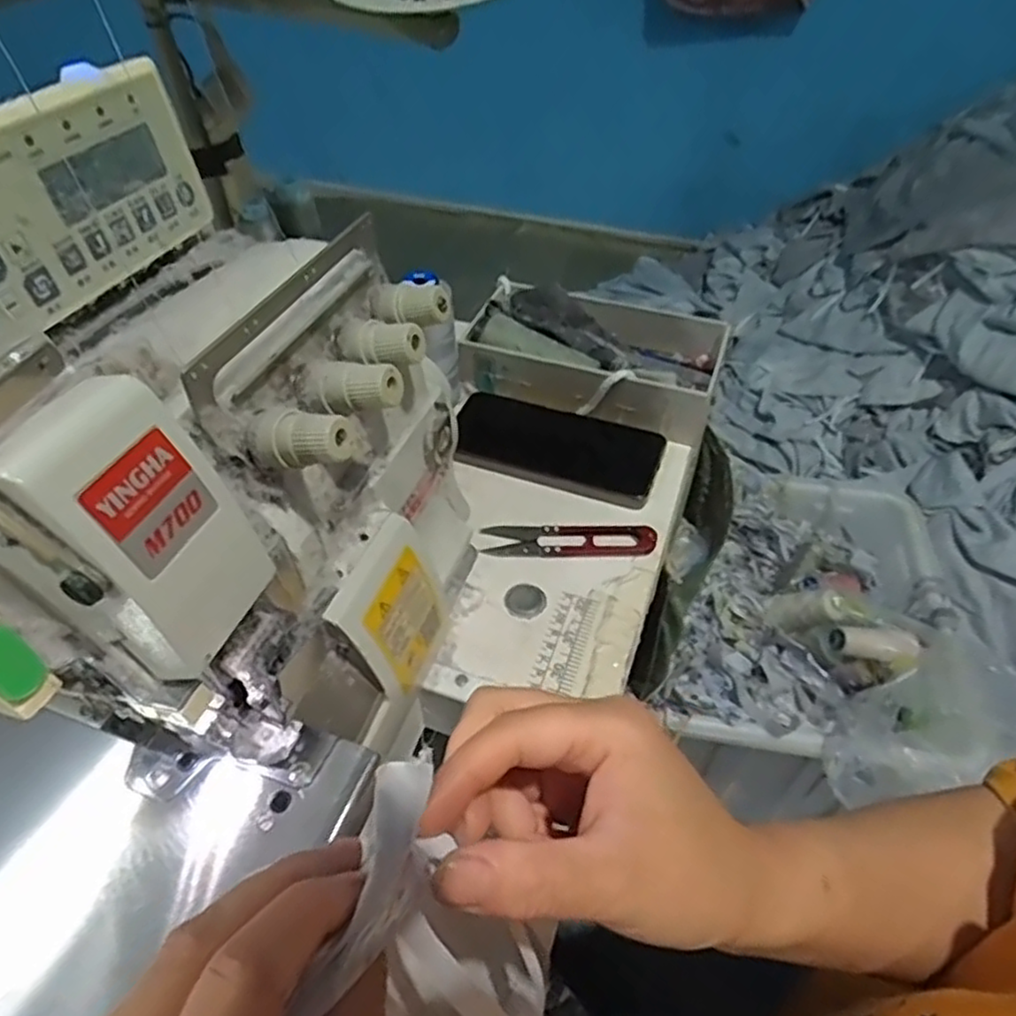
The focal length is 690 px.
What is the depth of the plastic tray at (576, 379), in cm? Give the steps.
Opposite edges: (468, 324), (714, 389)
Actual size ≈ 21.5 cm
Size in pixels = √((714 − 468)² + (389 − 324)²) = 254 px
Distance from the camera = focal length × actual size ÷ size in pixels = 690 × 21.5 ÷ 254 = 58.4 cm
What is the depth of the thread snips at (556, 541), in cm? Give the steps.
Opposite edges: (478, 542), (657, 541)
Actual size ≈ 12.2 cm
Size in pixels = √((657 − 478)² + (542 − 541)²) = 179 px
Distance from the camera = focal length × actual size ÷ size in pixels = 690 × 12.2 ÷ 179 = 47.0 cm
